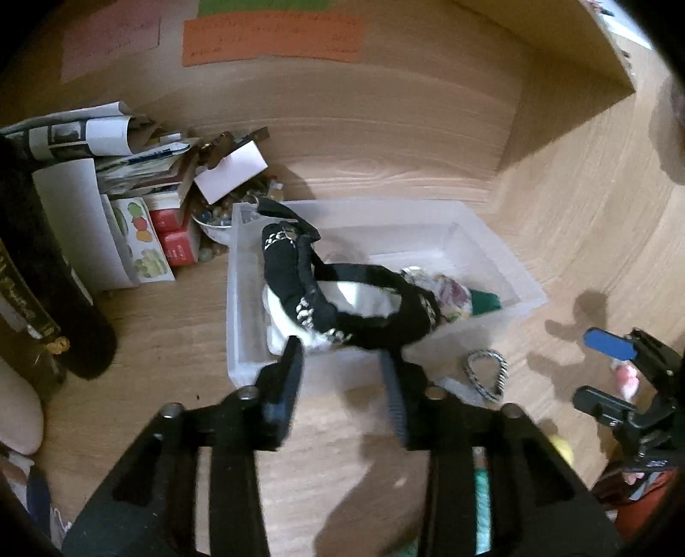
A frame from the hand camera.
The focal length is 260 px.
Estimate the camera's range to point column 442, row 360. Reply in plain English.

Roughly 8.5 in.

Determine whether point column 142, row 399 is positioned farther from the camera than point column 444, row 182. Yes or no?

No

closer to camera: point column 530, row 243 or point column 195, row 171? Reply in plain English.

Going with point column 195, row 171.

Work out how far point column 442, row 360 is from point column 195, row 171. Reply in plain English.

Roughly 11.9 in in a straight line.

